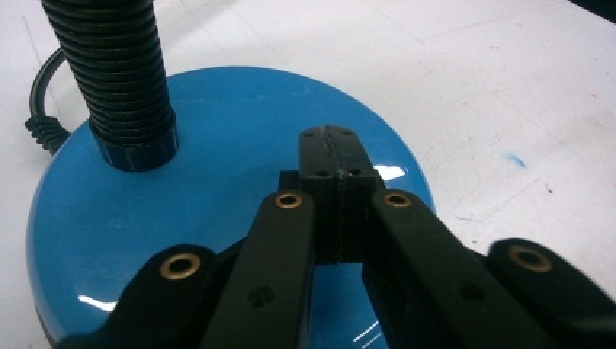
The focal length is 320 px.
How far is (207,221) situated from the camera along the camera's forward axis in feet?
0.32

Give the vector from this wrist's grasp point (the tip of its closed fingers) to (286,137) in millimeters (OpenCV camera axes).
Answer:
(-13, -10, 16)

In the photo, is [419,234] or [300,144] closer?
[419,234]

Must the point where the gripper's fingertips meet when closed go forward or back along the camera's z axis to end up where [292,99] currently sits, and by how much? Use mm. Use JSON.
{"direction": "forward", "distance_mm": 31}

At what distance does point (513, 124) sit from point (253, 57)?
0.554 ft

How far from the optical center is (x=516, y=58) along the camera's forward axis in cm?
25.5

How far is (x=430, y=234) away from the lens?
0.06 meters

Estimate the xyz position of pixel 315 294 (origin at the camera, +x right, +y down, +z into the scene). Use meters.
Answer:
(0.002, 0.034, 0.090)

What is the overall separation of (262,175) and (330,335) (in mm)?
55

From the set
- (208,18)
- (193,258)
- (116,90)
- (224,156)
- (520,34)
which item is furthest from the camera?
(520,34)

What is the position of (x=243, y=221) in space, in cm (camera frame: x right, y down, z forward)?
(-2.0, 1.5, 9.9)

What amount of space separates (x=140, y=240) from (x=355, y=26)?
0.22 m

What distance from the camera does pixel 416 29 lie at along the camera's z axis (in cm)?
25.7

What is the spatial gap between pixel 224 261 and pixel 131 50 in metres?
0.06

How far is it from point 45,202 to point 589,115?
307 millimetres

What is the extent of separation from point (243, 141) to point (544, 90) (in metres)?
0.23

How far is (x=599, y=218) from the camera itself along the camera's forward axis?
0.522ft

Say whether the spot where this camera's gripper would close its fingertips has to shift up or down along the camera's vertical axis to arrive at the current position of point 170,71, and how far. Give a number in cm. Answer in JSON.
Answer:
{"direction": "up", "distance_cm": 5.2}

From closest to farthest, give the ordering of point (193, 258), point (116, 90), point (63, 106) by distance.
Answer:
point (193, 258) → point (116, 90) → point (63, 106)

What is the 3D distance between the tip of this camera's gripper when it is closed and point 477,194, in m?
0.09

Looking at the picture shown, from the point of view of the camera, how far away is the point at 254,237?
0.204 ft

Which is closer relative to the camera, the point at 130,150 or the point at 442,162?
the point at 130,150

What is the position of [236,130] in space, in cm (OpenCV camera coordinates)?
(-2.8, -1.7, 12.2)

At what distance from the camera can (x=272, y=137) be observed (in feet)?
0.40

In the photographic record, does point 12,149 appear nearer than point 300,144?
No

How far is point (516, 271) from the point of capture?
55mm

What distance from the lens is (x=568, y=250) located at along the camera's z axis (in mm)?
144
